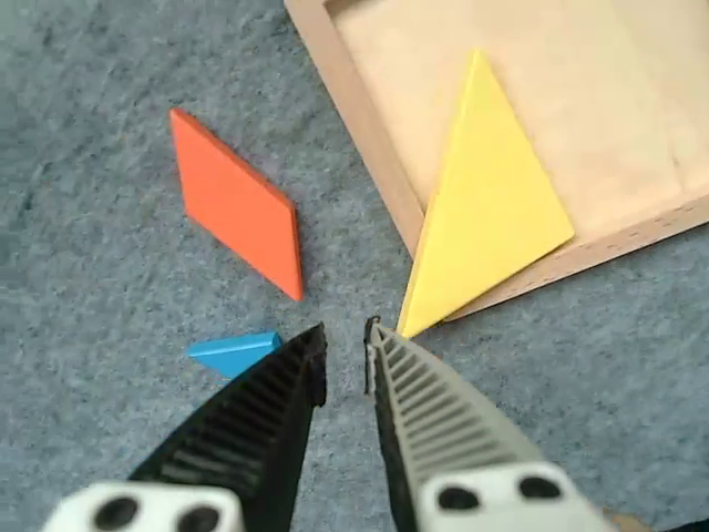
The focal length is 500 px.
- How far from the camera would you say the orange parallelogram at 238,204 is?
- I'd estimate 6.4 inches.
- Next: the small light-blue triangle at 235,353 or the surface at 90,78, which is closer to the camera?
- The closer one is the surface at 90,78.
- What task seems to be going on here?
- Handling flat puzzle pieces, perhaps to put them in the tray
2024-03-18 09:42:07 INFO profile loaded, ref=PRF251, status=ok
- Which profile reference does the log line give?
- The log line gives the profile reference PRF251.
- Need the closer of the surface at 227,325 and the surface at 160,110 to the camera.
- The surface at 160,110 is the nearer one.
- Determine whether the surface at 298,239 or the surface at 448,406 is closer to the camera.
- The surface at 448,406, it seems.
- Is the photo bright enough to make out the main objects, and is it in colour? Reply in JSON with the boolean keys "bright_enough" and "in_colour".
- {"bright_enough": true, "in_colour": true}
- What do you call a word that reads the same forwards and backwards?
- A palindrome
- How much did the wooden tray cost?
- The photo doesn't show what the tray cost, so I can't tell.
